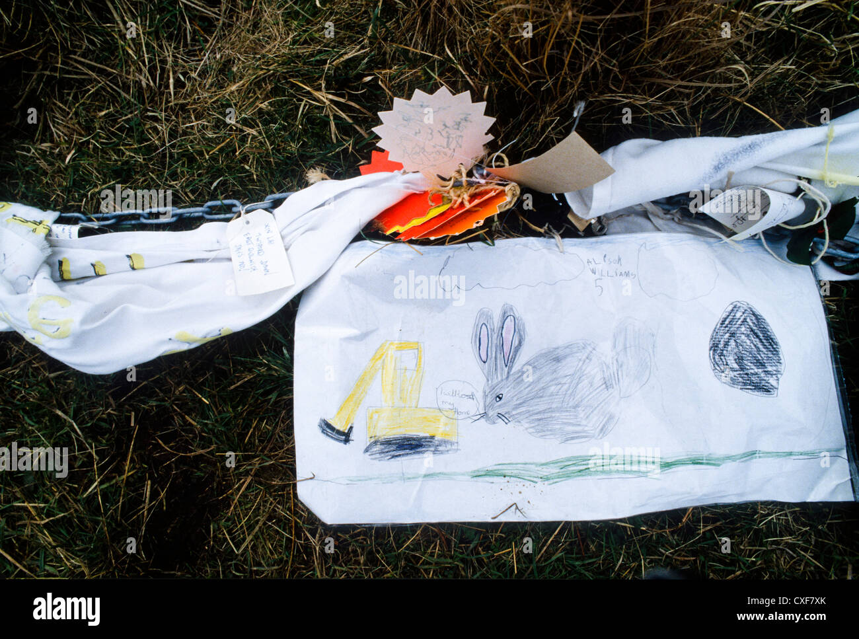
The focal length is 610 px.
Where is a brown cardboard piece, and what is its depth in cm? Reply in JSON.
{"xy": [559, 168], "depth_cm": 46.2}
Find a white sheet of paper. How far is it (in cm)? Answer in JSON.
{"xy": [565, 380], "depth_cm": 51.5}
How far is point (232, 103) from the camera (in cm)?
63.4
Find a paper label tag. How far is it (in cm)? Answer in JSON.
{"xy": [752, 209], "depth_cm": 50.5}
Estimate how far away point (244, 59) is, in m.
0.63
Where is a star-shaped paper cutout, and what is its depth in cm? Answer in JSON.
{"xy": [435, 131], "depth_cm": 46.8}
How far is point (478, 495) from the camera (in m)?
0.52
